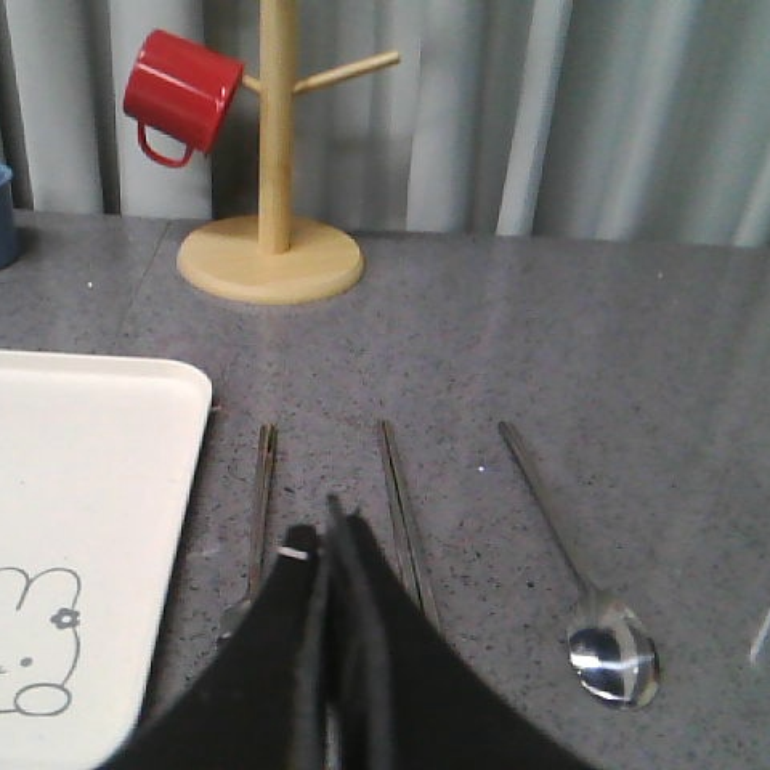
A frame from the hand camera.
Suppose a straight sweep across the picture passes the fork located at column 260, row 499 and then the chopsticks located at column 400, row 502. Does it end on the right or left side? Right.
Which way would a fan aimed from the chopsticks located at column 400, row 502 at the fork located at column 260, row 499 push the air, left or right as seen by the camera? Left.
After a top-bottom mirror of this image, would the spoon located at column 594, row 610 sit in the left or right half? Right.
